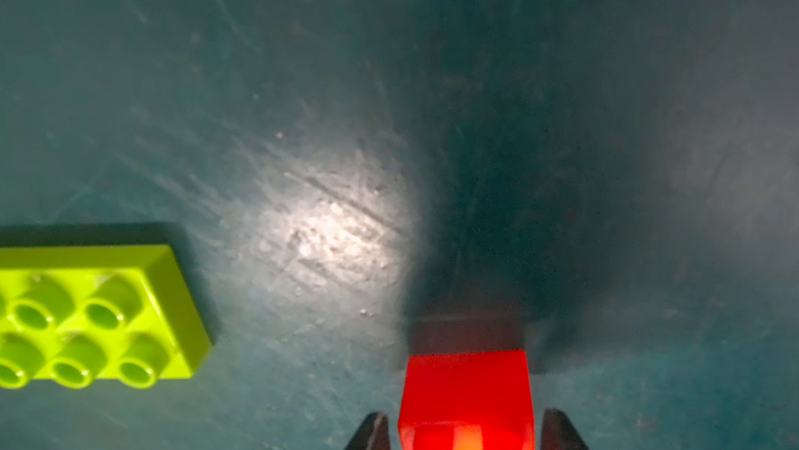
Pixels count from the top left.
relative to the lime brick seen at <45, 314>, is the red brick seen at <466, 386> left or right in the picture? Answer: right
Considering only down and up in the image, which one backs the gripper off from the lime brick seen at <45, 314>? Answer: down
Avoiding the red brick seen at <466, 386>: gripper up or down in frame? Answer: down
